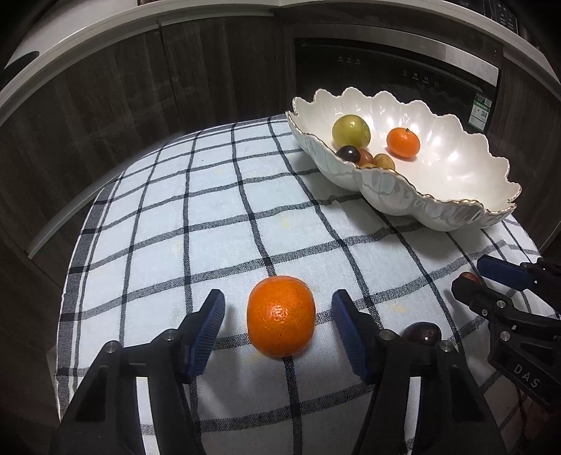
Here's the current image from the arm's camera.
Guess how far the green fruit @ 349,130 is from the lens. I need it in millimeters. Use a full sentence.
In camera coordinates, the green fruit @ 349,130 has a depth of 216mm.
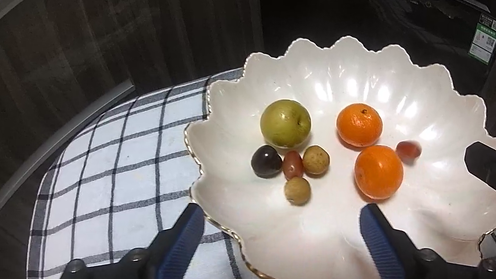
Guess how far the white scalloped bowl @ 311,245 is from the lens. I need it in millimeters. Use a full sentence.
In camera coordinates, the white scalloped bowl @ 311,245 has a depth of 173mm.
